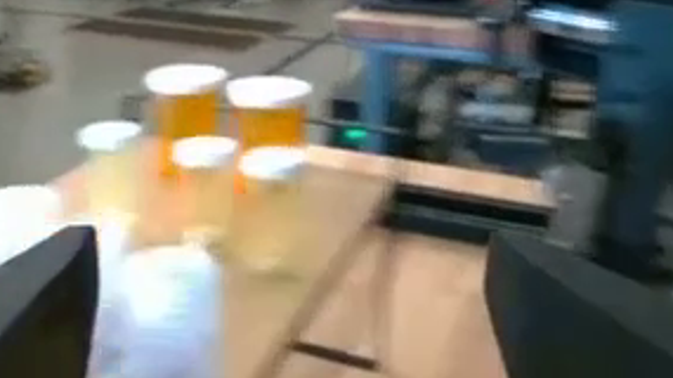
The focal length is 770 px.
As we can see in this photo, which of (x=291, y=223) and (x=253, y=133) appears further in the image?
(x=253, y=133)

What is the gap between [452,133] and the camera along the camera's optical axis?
2556 millimetres

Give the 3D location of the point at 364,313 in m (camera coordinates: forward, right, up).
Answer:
(0.621, 0.020, -0.097)

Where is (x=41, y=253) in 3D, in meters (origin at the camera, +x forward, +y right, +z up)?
(0.091, -0.036, -0.008)

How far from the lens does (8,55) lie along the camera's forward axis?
3.644m

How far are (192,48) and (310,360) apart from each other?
385.0 cm

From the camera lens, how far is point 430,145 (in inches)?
97.72

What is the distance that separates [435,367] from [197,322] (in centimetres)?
32.9

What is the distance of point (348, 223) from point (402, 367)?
0.165 m

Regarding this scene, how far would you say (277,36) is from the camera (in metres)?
4.249

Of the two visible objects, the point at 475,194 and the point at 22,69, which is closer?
the point at 475,194

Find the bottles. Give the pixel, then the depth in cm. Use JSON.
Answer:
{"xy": [185, 152], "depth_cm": 37.1}

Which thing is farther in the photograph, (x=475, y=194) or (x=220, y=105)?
(x=475, y=194)

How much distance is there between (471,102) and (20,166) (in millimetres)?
1666

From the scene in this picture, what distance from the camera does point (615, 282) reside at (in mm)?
92

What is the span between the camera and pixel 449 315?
2.053 ft

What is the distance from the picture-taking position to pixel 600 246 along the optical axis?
0.699 metres

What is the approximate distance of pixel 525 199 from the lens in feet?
2.620
